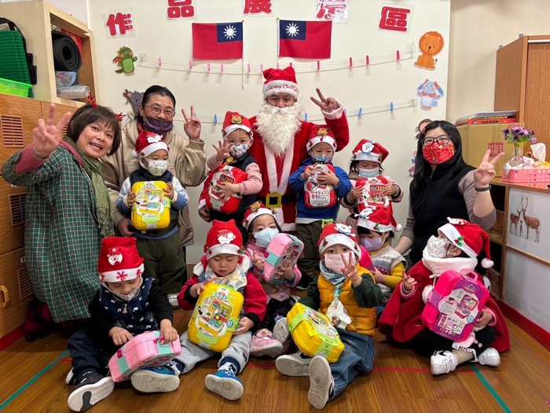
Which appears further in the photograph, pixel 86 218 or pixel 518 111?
pixel 518 111

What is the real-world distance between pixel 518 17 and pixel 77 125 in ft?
12.7

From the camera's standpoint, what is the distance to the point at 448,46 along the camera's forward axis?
12.0 feet

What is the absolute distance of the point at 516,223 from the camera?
2.63 metres

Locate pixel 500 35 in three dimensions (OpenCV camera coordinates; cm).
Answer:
(208, -158, 380)

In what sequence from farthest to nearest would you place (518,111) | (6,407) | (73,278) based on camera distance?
1. (518,111)
2. (73,278)
3. (6,407)

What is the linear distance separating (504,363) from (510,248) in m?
0.85

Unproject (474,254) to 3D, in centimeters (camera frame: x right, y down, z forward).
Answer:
(100, 24, 206)

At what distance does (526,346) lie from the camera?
229cm

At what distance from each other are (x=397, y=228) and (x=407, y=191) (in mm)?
1202

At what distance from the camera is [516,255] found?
8.57ft

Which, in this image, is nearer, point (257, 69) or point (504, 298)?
point (504, 298)

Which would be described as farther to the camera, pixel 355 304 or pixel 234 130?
pixel 234 130

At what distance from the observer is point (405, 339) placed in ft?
7.32

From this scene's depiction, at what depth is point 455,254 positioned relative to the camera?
2.08 meters

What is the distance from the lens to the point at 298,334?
1.88m

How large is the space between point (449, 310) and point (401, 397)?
1.61ft

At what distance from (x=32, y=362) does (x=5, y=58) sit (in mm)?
2006

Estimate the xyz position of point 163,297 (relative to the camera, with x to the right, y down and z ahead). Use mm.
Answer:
(-566, 464, 2094)

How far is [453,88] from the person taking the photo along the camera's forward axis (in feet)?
12.7

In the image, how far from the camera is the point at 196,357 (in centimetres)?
207

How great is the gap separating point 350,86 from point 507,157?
1.45 m

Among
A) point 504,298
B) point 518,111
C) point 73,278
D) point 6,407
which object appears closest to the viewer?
point 6,407
